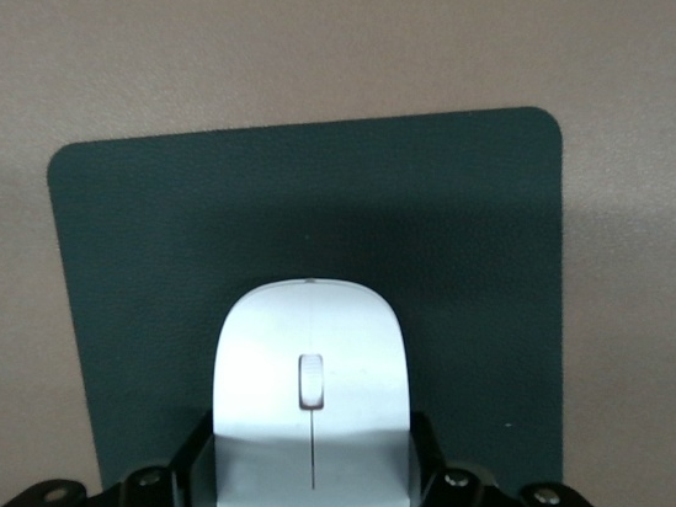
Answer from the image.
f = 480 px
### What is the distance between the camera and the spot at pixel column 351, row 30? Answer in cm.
About 15.2 cm from the camera.

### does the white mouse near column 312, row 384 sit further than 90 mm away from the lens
Yes

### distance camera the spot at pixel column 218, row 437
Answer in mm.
I'd estimate 140 mm.

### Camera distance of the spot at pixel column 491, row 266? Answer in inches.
That's 6.3 in.

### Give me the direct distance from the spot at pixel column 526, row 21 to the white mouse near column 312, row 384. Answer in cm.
Best guess: 13.3 cm.

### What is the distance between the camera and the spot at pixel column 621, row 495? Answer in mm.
Close to 172 mm.

